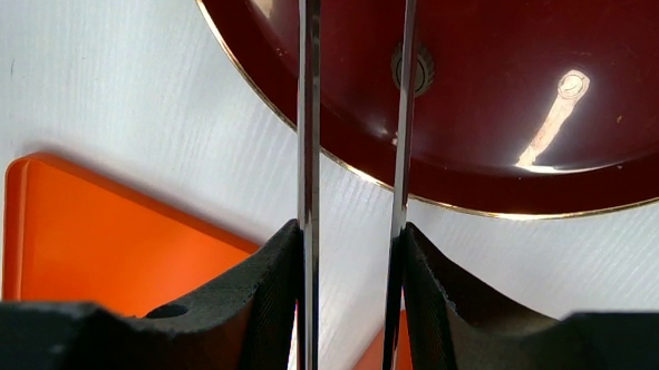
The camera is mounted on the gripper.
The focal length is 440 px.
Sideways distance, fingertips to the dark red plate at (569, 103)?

Right 9.8 centimeters

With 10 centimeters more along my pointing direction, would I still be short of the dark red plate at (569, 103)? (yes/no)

No

